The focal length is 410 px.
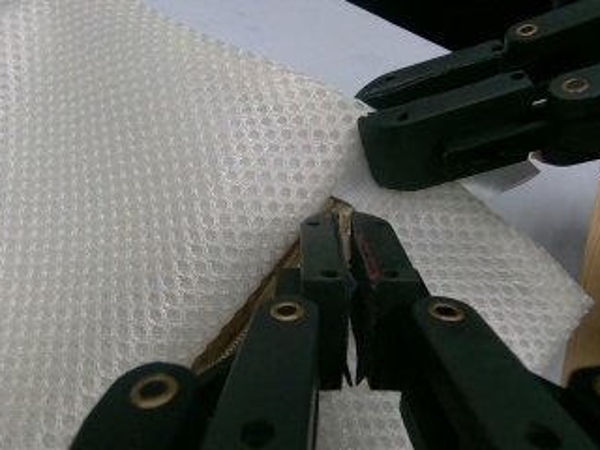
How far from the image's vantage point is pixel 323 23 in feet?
0.937

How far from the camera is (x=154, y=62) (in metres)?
0.141

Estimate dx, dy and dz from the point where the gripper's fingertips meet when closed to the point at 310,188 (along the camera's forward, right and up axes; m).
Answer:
(0.000, -0.007, 0.018)

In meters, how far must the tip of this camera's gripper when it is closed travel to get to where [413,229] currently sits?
0.027

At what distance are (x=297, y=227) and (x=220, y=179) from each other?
2.7 cm

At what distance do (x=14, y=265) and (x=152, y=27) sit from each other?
94mm

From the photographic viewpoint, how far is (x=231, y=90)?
0.128 meters

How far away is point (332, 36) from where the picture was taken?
0.903ft

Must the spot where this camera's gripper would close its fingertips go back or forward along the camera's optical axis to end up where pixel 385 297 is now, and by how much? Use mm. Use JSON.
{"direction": "back", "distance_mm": 44}

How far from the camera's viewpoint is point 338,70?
248 millimetres

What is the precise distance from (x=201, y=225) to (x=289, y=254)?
0.086 feet

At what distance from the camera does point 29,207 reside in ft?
0.444

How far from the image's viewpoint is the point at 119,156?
134 mm

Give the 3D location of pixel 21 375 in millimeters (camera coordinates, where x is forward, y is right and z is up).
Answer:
(111, -76, -41)

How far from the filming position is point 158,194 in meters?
0.124

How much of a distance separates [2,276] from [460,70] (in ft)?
0.484

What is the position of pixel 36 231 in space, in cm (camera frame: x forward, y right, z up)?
(13.1, -8.5, -0.2)

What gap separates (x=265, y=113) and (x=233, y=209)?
0.101 feet

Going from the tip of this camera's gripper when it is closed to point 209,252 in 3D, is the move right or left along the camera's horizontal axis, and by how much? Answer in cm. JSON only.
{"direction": "left", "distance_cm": 3.6}

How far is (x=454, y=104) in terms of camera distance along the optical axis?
0.097 metres

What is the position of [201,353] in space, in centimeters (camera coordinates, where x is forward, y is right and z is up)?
(11.0, -2.7, -3.5)
